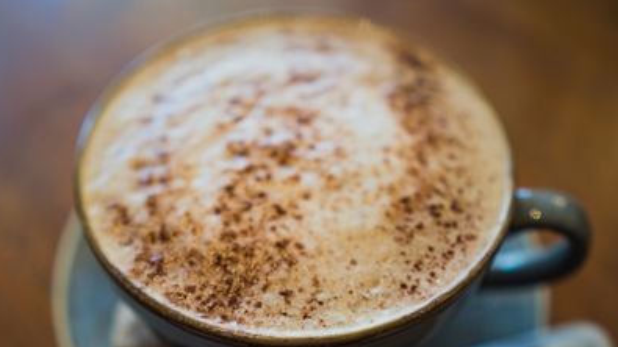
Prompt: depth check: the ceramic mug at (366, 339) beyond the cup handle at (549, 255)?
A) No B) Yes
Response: A

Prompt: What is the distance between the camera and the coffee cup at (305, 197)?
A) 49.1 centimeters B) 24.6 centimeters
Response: B

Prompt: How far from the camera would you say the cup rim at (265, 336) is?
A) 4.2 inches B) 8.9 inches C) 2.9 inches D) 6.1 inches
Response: B

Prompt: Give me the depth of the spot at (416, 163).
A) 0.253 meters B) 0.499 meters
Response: A

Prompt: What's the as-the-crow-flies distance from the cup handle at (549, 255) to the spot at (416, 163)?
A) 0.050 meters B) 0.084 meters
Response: A

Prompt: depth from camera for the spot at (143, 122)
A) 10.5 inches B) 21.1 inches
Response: A

